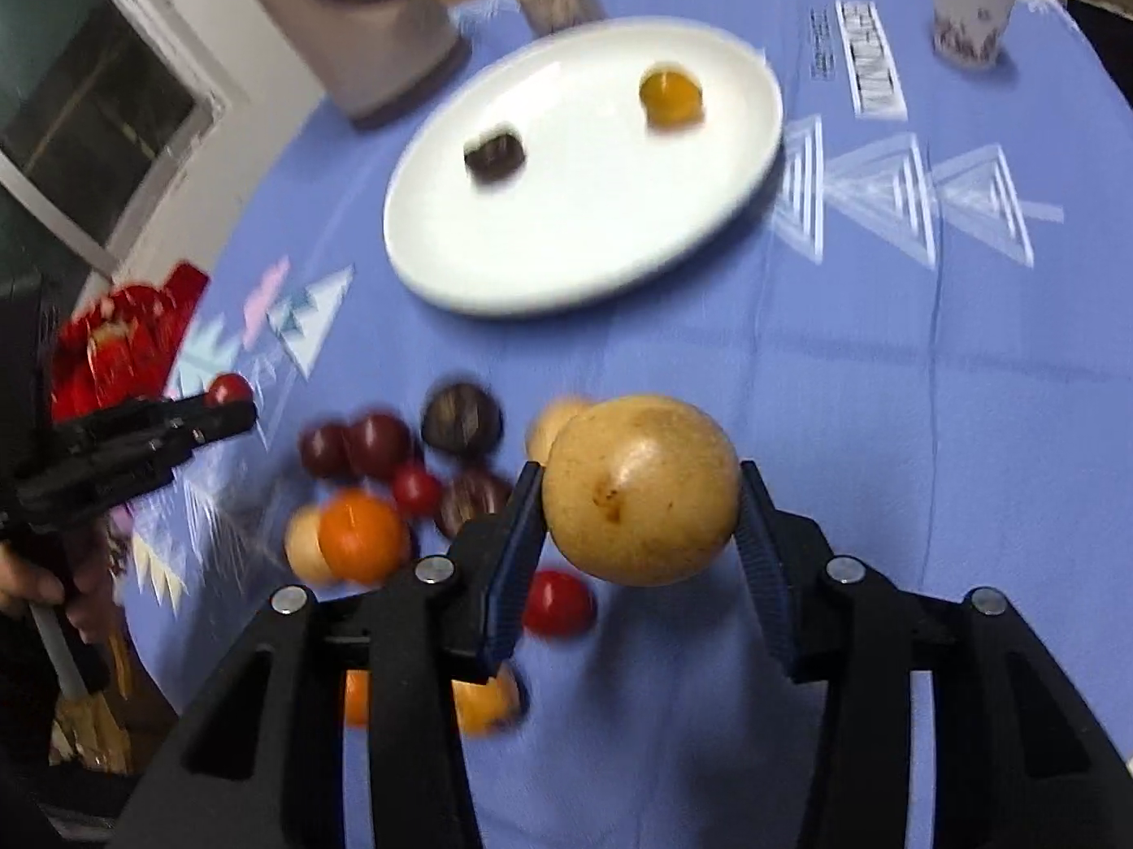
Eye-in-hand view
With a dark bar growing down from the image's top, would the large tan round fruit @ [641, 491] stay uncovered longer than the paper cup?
Yes
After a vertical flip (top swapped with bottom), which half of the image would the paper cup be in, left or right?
Right
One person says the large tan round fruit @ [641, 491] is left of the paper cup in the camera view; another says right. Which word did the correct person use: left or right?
Left
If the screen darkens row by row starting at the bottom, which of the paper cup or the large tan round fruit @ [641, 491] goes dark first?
The large tan round fruit
